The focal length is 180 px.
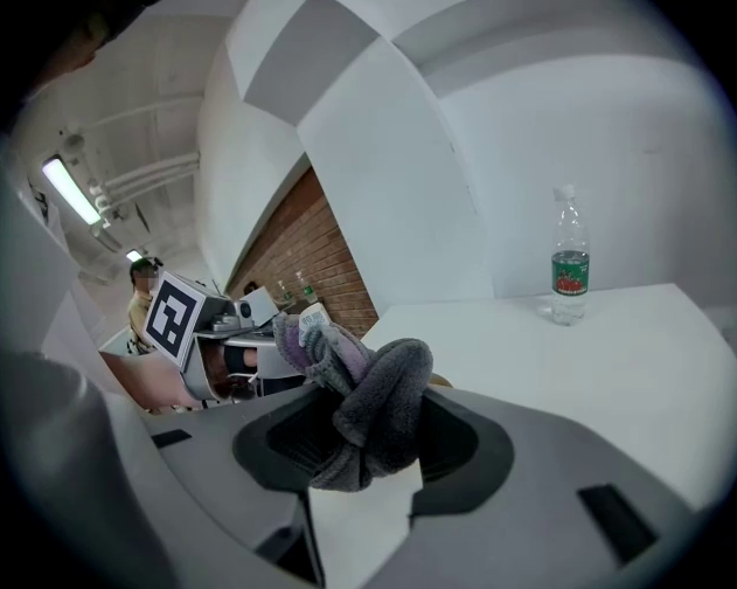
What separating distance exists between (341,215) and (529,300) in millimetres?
569

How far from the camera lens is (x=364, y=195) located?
1.500 feet

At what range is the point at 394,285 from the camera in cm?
55.0

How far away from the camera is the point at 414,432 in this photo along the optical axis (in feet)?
0.262

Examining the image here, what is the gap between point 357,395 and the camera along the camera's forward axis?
0.082 metres

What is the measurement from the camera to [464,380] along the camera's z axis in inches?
9.33

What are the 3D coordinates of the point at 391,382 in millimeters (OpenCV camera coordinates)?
(12, 46, 85)

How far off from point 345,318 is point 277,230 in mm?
801

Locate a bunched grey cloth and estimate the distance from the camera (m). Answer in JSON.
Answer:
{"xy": [386, 392], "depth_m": 0.083}

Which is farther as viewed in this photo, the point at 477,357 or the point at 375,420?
the point at 477,357

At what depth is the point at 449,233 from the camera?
373 millimetres

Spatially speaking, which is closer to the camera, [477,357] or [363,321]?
[477,357]

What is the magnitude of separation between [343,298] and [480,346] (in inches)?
34.34

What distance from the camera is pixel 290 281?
138.7cm

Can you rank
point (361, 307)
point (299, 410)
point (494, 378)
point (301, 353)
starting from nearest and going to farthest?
point (299, 410) → point (301, 353) → point (494, 378) → point (361, 307)

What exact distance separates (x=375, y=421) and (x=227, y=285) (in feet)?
12.611

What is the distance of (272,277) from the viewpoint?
62.16 inches

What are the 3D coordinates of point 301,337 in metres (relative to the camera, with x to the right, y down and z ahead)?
(-0.038, 0.025, 0.097)
